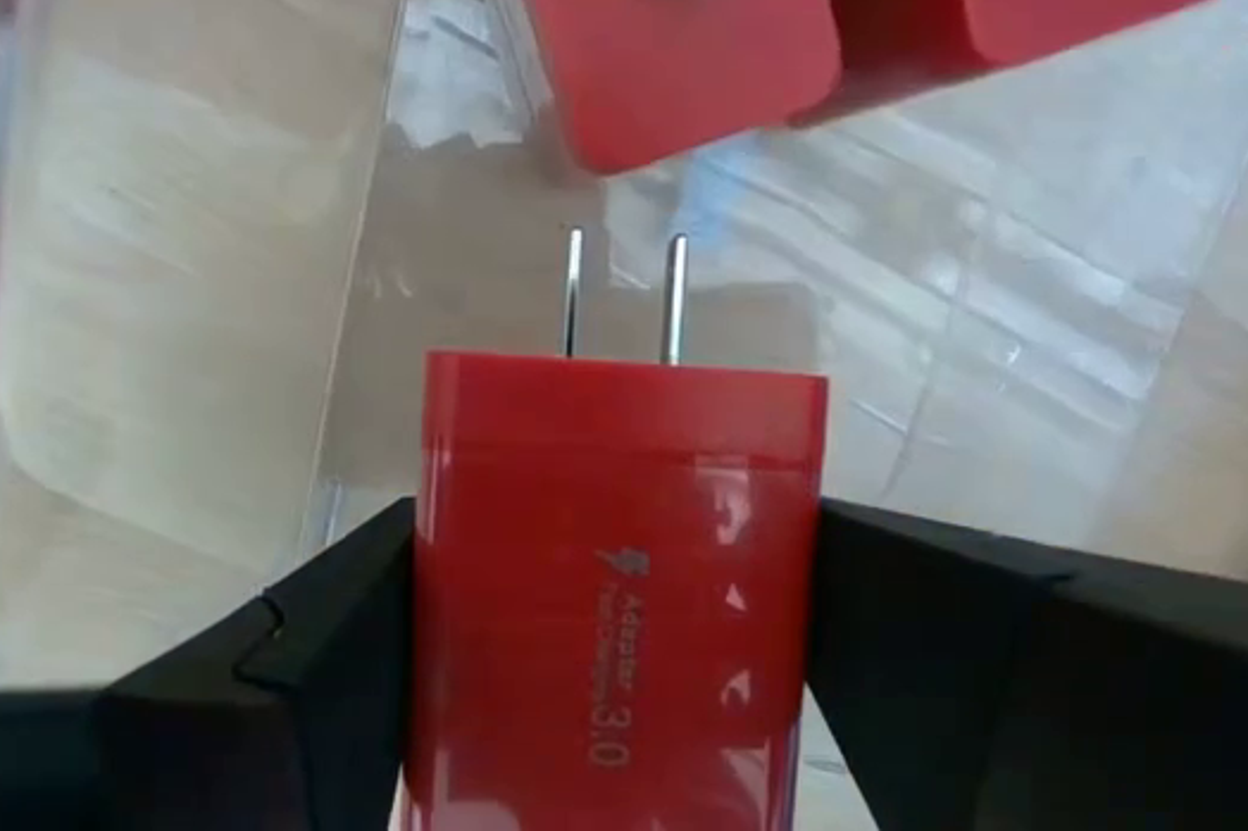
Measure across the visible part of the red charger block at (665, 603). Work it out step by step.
True size ≈ 4.3 cm
Opposite edges: (415, 588), (808, 613)
Size in pixels = sqrt((808 - 415)^2 + (613 - 588)^2) = 394 px
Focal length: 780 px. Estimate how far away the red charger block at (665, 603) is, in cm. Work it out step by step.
Distance from the camera = focal length * true size / size in pixels = 780 * 4.3 / 394 = 8.5 cm
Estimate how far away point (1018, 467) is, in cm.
16.9
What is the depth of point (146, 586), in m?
0.143
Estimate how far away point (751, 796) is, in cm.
8.5
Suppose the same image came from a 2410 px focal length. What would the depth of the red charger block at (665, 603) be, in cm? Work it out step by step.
Distance from the camera = focal length * true size / size in pixels = 2410 * 4.3 / 394 = 26.3 cm
